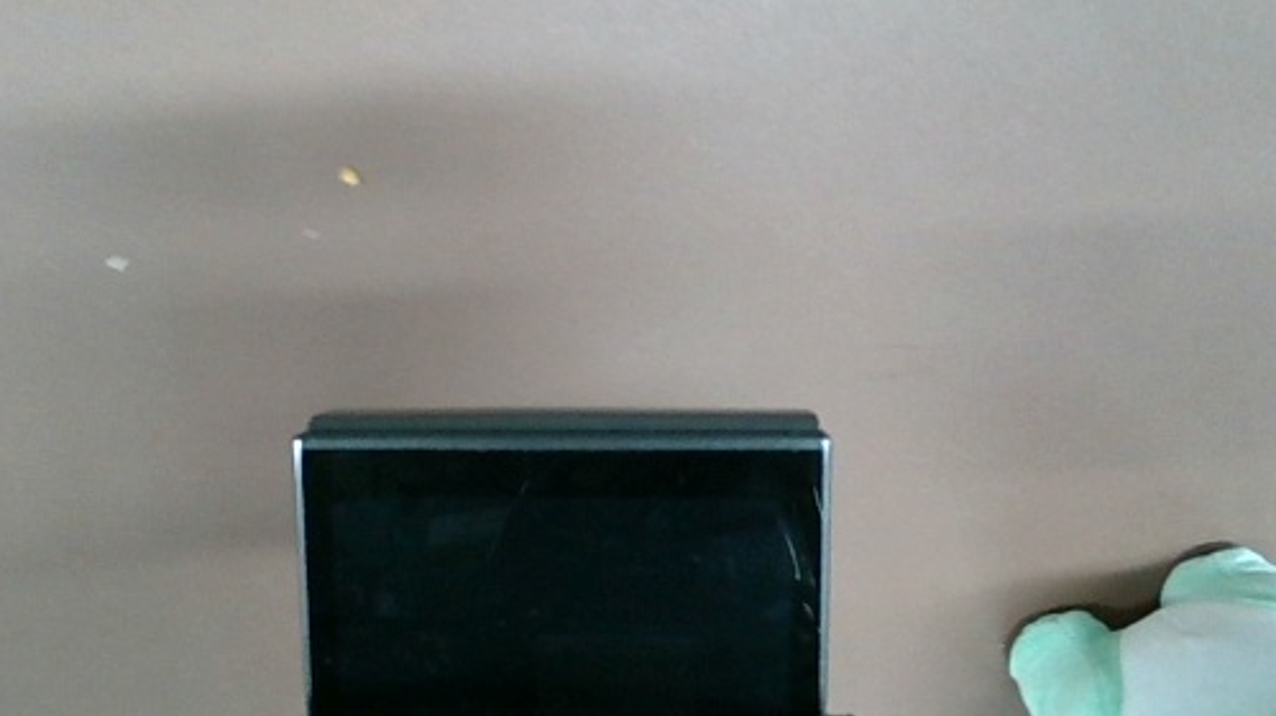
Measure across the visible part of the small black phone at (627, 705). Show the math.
Physical size ≈ 7.0 cm
Edges: (310, 705), (824, 705)
Size in pixels = 824 - 310 = 514 px
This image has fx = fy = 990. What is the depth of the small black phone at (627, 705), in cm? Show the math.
Depth = focal length * physical size / size in pixels = 990 * 7.0 / 514 = 13.5 cm
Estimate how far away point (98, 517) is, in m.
0.349
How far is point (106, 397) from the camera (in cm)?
33.4
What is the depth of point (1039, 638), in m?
0.377
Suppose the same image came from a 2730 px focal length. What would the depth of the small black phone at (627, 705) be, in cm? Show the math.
Depth = focal length * physical size / size in pixels = 2730 * 7.0 / 514 = 37.2 cm
